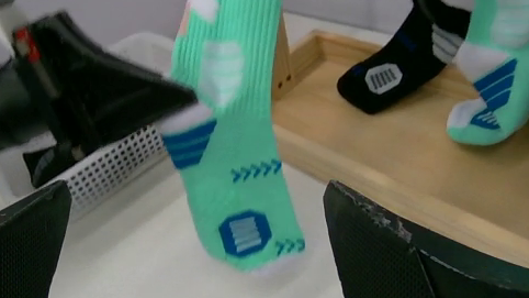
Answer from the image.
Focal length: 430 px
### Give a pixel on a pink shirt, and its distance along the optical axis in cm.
not in frame

### How deep is the stretched sock relative to the fingertips, in the gripper's pointing direction? (in cm)
16.7

